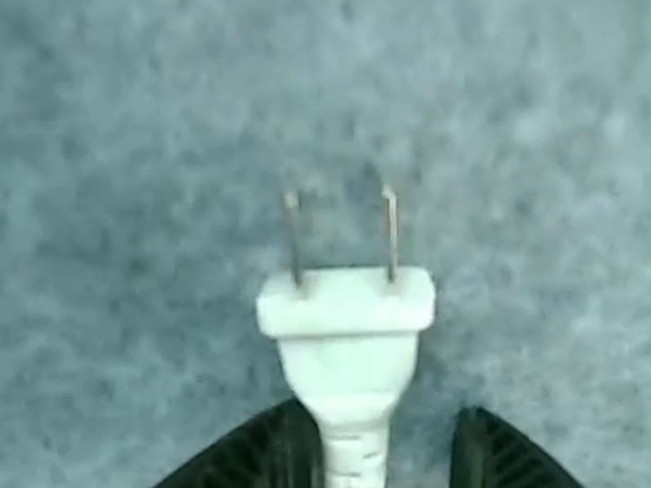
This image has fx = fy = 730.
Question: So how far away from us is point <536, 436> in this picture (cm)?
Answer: Point <536, 436> sits about 11.5 cm away.

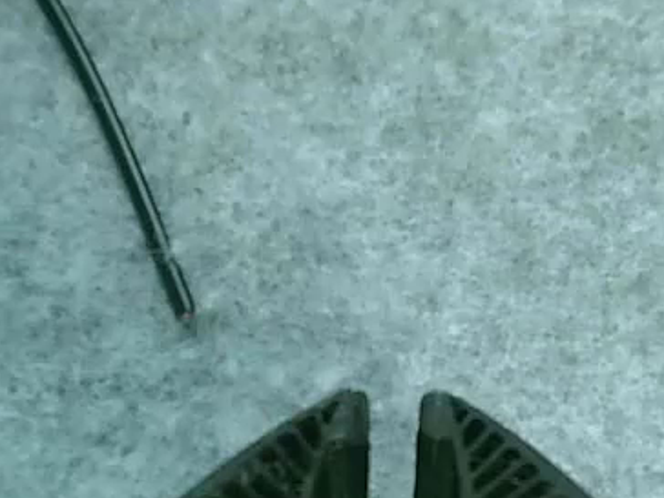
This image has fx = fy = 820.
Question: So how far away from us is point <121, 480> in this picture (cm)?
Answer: Point <121, 480> sits about 13.6 cm away.

